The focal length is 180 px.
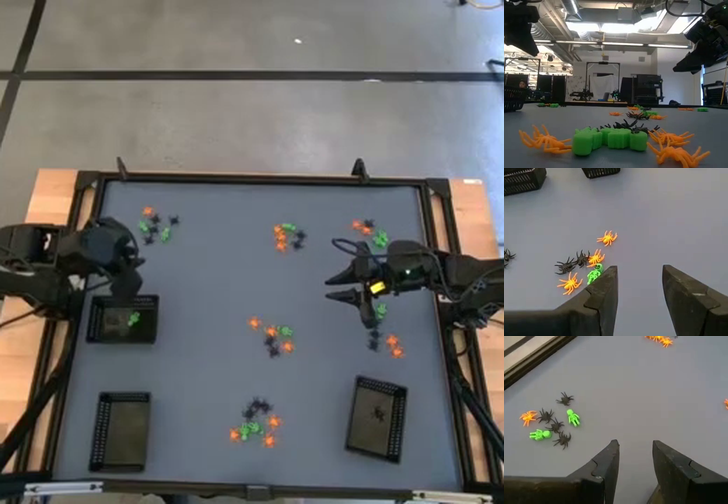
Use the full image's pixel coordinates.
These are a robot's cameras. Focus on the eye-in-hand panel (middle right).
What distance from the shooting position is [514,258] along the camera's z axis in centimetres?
31.4

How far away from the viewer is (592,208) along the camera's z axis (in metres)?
0.368

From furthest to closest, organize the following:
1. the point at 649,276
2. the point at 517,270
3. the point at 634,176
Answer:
the point at 634,176 → the point at 517,270 → the point at 649,276

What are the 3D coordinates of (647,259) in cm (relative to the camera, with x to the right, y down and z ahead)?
(4.6, 1.0, 25.9)

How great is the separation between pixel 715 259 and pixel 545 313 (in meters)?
0.250

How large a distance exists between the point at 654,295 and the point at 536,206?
1.114ft

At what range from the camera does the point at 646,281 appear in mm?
236

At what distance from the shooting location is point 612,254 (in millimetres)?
278

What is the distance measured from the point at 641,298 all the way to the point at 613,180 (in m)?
0.316

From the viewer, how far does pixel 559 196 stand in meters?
0.426

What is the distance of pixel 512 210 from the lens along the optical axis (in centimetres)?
42.6

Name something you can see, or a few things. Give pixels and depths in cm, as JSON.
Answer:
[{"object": "trays", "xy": [512, 176], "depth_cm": 42.9}]

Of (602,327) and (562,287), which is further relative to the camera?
(562,287)

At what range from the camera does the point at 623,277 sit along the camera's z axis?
9.75 inches

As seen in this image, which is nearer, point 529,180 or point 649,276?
point 649,276

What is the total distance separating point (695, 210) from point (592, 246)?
0.190 metres

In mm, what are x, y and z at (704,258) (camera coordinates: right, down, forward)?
(123, 9, 242)

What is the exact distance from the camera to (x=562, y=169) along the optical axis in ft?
1.741
